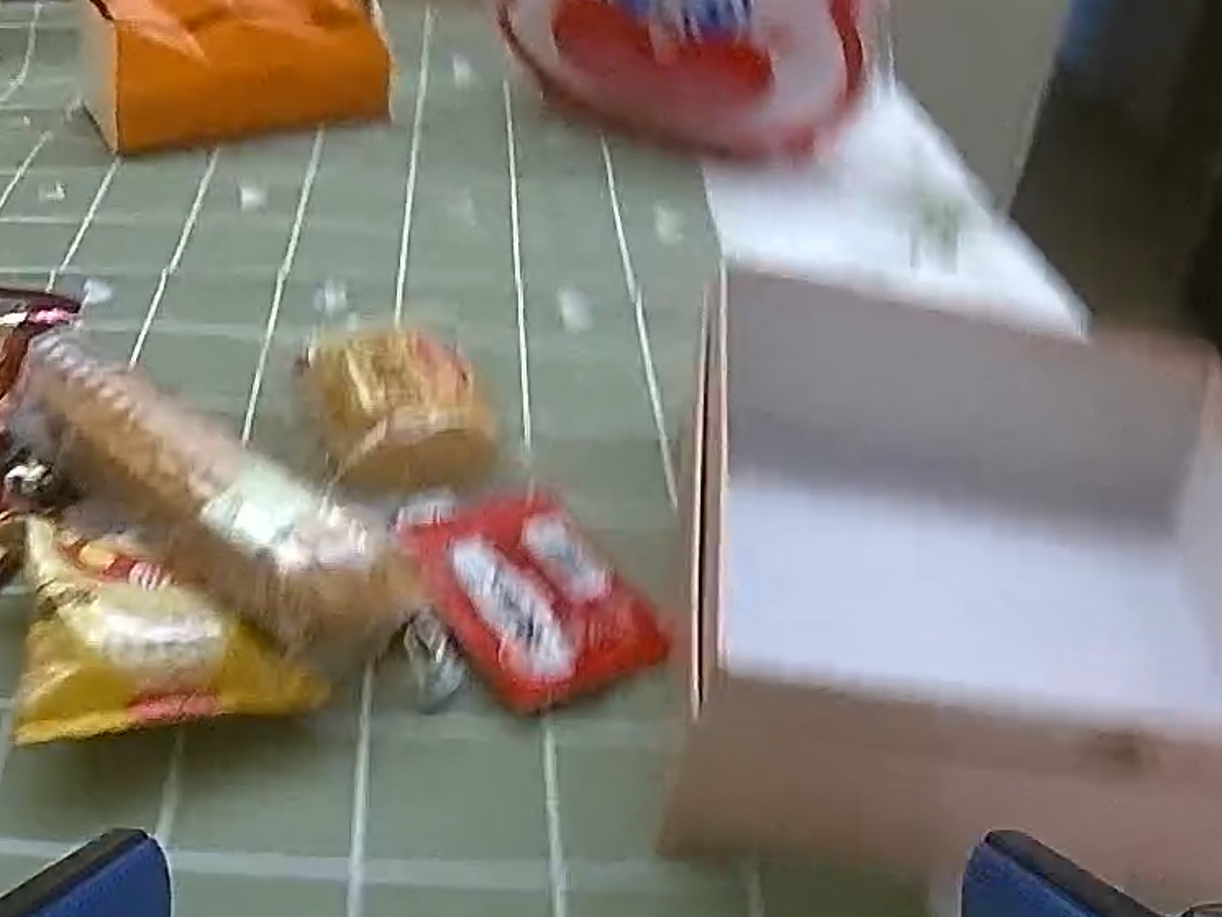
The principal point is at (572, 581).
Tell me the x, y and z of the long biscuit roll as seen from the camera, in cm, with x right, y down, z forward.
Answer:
(-9.8, -1.5, 32.8)
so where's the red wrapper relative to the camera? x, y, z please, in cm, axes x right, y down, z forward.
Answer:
(-0.9, 1.5, 36.2)
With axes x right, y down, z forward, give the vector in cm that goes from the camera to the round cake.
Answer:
(-5.1, -4.6, 38.7)
